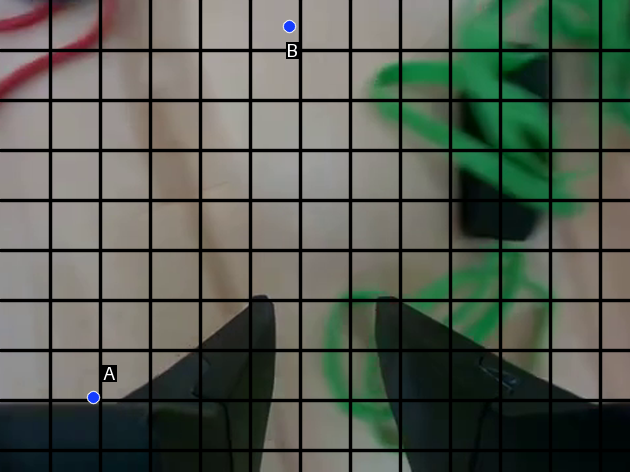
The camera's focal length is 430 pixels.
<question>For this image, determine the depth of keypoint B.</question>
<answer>approximately 124 millimetres</answer>
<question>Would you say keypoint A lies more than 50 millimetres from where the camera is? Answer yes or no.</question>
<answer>yes</answer>
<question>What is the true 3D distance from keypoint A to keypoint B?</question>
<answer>approximately 119 millimetres</answer>
